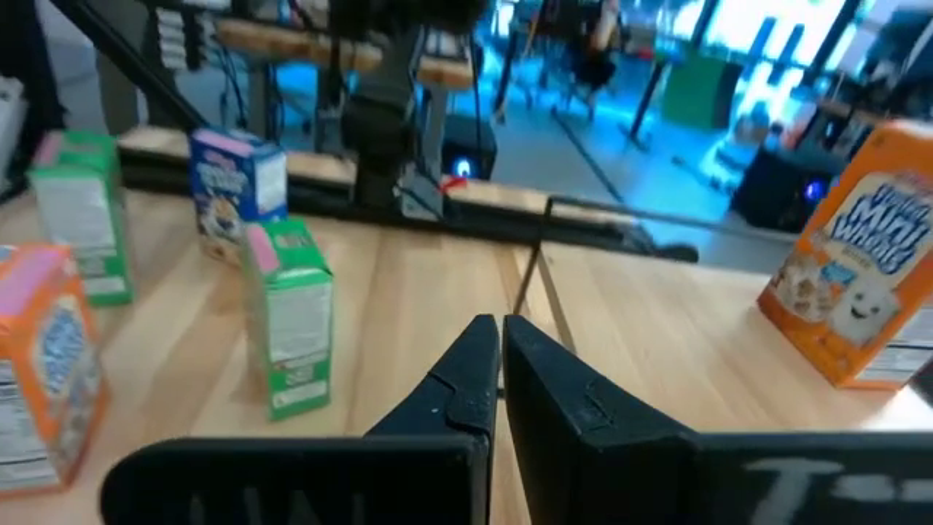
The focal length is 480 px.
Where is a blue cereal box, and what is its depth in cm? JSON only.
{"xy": [238, 162], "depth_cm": 40.5}
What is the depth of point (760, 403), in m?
0.224
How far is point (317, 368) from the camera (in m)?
0.321
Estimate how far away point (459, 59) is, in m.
1.634
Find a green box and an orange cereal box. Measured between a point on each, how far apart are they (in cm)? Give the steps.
Green box: pixel (289, 277), depth ≈ 27.5 cm
Orange cereal box: pixel (843, 299), depth ≈ 24.7 cm
Difference in the image plane ≈ 30.1 cm
Depth difference = 27.5 − 24.7 = 2.8 cm
Straight-line distance = √(difference in the image plane² + depth difference²) = √(30.1² + 2.8²) = 30.2 cm
